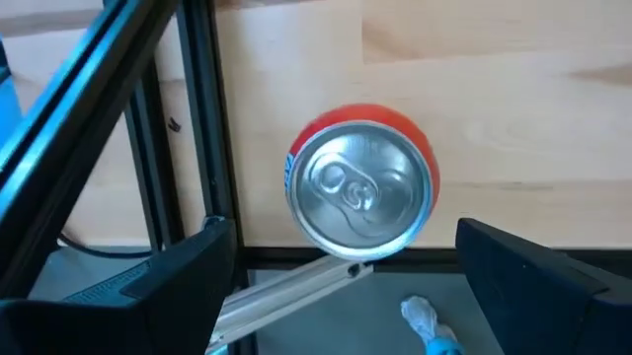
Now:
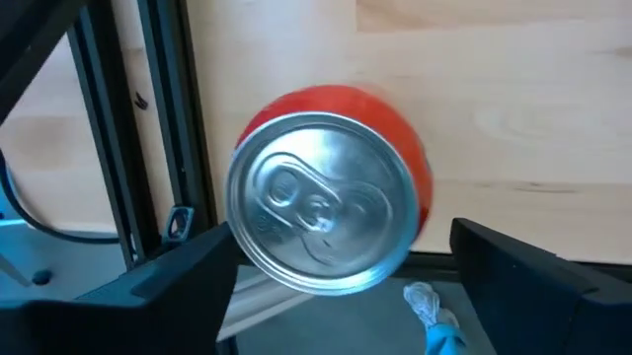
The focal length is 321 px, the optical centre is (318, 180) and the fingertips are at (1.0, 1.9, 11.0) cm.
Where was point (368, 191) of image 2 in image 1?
[396, 178]
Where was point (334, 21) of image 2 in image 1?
[343, 54]
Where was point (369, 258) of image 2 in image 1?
[396, 231]
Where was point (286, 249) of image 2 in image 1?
[333, 227]
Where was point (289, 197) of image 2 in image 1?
[337, 185]
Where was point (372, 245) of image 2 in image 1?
[398, 220]
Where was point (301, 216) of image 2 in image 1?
[346, 199]
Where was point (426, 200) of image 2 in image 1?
[436, 187]
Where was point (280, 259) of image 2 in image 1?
[328, 235]
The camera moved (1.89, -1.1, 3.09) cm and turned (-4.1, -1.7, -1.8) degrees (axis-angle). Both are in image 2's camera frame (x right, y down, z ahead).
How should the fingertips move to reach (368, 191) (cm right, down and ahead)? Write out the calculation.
In image 1: (396, 178)
Lens distortion: small
Corrected for the turn = (396, 178) rotated by (4.1, 1.7, 1.8) degrees = (407, 158)
Parallax in x = 407 - 368 = 39 px
Pixels from centre = 407 - 318 = 89 px
Depth = (focal length · move right - pixels from centre · move ahead) / parallax = (321 · 1.89 - 89 · 3.09) / 39 = (606.69 - 275.01) / 39 = 331.68 / 39 = 8.5 cm
Right of the camera = (x - centre x) · depth / focal length = (368 - 318) · 8.5 / 321 = 1.3 cm
Down from the camera = (y - centre y) · depth / focal length = (191 - 180) · 8.5 / 321 = 0.3 cm
From the fingertips = (right, down, depth) - fingertips = (1.3, 0.3, 8.5) - (1.0, 1.9, 11.0) = (0.3, -1.6, -2.5) cm
If I closed now, would that point be between the fingertips? no
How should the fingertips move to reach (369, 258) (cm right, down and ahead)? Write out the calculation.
In image 1: (396, 231)
Lens distortion: small
Corrected for the turn = (396, 231) rotated by (4.1, 1.7, 1.8) degrees = (404, 211)
Parallax in y = 211 - 258 = -47 px
Pixels from centre = 211 - 180 = 31 px
Depth = (focal length · move down - pixels from centre · move ahead) / parallax = (321 · (-1.1) - 31 · 3.09) / (-47) = (-353.1 - 95.79) / (-47) = -448.89 / (-47) = 9.6 cm
Right of the camera = (x - centre x) · depth / focal length = (369 - 318) · 9.6 / 321 = 1.5 cm
Down from the camera = (y - centre y) · depth / focal length = (258 - 180) · 9.6 / 321 = 2.3 cm
From the fingertips = (right, down, depth) - fingertips = (1.5, 2.3, 9.6) - (1.0, 1.9, 11.0) = (0.5, 0.4, -1.4) cm
If I closed now, would that point be between the fingertips? yes
